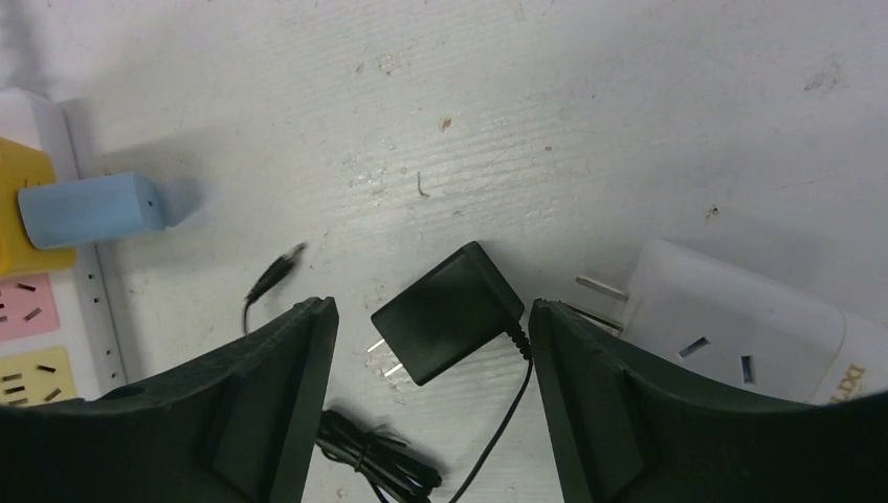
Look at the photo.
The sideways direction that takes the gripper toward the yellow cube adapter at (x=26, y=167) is left.
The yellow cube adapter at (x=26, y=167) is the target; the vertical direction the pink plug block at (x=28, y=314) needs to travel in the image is up.
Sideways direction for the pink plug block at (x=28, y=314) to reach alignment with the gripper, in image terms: right.
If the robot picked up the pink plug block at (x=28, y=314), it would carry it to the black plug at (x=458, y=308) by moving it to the right in the frame.
